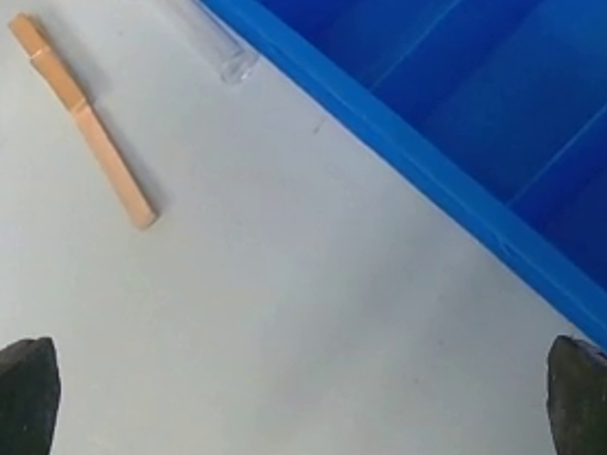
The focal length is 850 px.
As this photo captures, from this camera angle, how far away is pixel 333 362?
0.408 m

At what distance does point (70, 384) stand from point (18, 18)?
0.779ft

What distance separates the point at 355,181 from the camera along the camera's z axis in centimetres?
43.6

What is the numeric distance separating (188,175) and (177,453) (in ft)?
0.494

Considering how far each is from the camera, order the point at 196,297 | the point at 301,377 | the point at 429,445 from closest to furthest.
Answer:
the point at 429,445
the point at 301,377
the point at 196,297

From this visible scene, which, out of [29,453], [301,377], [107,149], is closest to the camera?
[29,453]

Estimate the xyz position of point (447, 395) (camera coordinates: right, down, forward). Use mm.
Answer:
(65, 76, 385)

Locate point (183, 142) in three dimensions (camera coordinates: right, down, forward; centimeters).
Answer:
(-6.7, -4.7, 48.1)

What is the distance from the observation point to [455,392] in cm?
38.4

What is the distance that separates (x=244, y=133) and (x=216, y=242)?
2.47 inches

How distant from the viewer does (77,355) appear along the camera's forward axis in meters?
0.460

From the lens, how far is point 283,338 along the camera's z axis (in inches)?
16.60

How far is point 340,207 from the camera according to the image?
0.434 meters

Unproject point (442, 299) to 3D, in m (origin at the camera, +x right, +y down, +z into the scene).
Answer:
(0.065, 0.034, 0.400)

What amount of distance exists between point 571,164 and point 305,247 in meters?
0.141

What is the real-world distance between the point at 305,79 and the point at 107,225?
149 mm

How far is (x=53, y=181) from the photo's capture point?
0.504 metres

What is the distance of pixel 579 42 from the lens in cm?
41.3

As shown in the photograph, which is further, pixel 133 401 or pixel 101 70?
pixel 101 70

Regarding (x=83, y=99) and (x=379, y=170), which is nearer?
(x=379, y=170)

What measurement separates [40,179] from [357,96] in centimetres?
23.6

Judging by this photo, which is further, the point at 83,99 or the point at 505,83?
the point at 83,99

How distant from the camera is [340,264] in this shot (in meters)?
0.424
